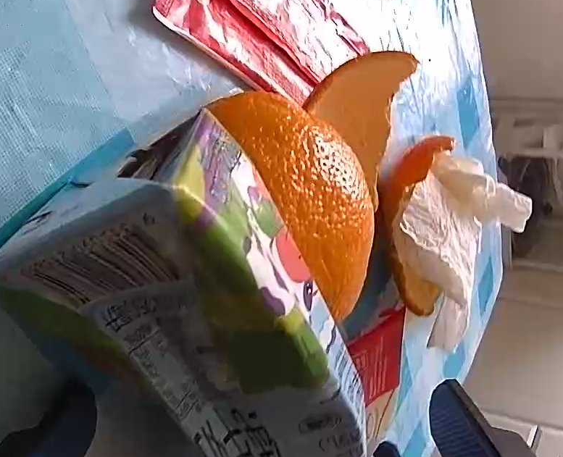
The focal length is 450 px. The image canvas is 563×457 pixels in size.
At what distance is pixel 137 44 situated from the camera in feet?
0.378

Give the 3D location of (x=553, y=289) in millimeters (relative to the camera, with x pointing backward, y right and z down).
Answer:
(-984, 700, 142)

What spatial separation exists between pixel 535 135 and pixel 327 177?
1048 mm

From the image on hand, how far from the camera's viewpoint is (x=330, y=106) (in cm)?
14.1

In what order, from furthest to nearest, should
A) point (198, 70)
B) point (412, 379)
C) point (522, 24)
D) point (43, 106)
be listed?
point (522, 24), point (412, 379), point (198, 70), point (43, 106)

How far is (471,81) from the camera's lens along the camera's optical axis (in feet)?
1.235

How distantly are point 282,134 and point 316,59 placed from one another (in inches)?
3.23

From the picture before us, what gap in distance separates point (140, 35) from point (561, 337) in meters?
1.072

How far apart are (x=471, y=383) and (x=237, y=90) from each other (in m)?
0.938

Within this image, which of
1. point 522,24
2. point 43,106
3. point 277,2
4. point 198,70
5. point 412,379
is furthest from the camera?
point 522,24

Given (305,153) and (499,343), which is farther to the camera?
(499,343)

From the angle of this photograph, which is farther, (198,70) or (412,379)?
(412,379)

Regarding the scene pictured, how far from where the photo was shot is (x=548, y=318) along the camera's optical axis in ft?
3.048

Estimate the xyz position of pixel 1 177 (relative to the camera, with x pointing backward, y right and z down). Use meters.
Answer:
(-0.089, -0.065, -0.013)

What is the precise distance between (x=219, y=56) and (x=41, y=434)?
0.396 feet

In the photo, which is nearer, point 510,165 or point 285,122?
point 285,122

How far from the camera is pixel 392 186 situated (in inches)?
7.96

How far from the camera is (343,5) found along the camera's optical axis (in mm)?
198

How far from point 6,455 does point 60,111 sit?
0.082 metres

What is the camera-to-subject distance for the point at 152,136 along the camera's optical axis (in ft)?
0.406

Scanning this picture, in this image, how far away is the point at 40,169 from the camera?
0.097 metres

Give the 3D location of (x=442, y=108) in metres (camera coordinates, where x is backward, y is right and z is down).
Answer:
(-0.319, 0.123, -0.093)

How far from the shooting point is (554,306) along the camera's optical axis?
0.944 meters
